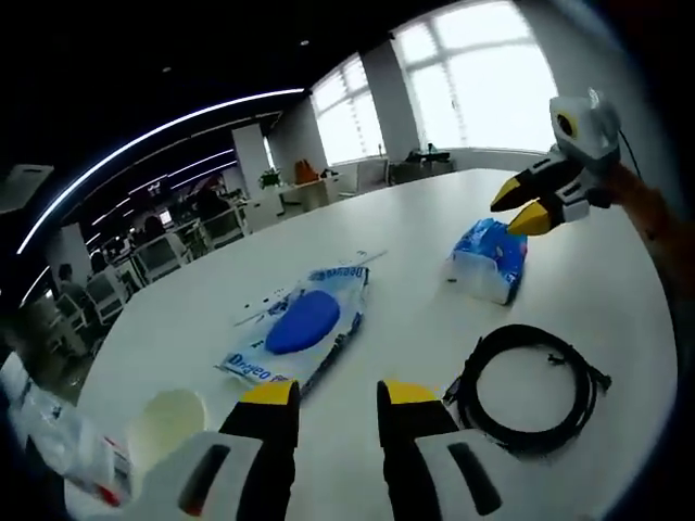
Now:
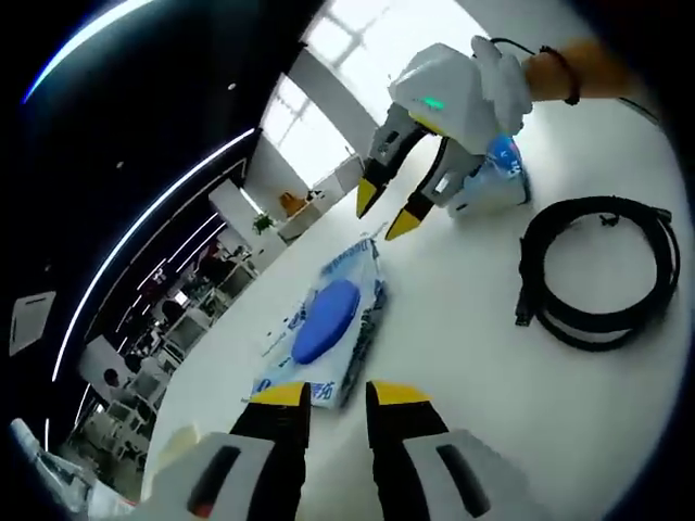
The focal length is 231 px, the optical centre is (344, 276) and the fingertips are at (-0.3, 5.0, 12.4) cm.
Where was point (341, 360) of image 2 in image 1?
[308, 366]
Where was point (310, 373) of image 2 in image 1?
[278, 365]
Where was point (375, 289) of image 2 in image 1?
[353, 319]
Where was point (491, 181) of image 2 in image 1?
[487, 273]
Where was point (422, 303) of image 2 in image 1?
[385, 348]
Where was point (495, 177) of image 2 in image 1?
[492, 271]
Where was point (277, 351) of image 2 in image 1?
[253, 330]
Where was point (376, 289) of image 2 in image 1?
[354, 320]
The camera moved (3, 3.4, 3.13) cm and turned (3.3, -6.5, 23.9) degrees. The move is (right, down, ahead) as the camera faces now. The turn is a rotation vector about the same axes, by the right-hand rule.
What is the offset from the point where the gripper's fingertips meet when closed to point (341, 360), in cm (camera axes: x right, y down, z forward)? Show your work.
Match in image 1: (308, 366)
Lens distortion: small
With the camera's turn undone = (308, 366) rotated by (-3.3, 6.5, -23.9) degrees = (376, 383)
Parallax in x = 376 - 341 = 35 px
Pixels from centre = 376 - 344 = 32 px
Depth = (focal length * move right - pixels from centre * move ahead) / parallax = (231 * 3 - 32 * 3.13) / 35 = (693 - 100.16) / 35 = 592.84 / 35 = 16.9 cm
Right of the camera ≈ -0.2 cm
Down from the camera ≈ 6.4 cm
From the fingertips = (right, down, depth) - fingertips = (-0.2, 6.4, 16.9) - (-0.3, 5.0, 12.4) = (0.1, 1.4, 4.5) cm
Between the fingers? no
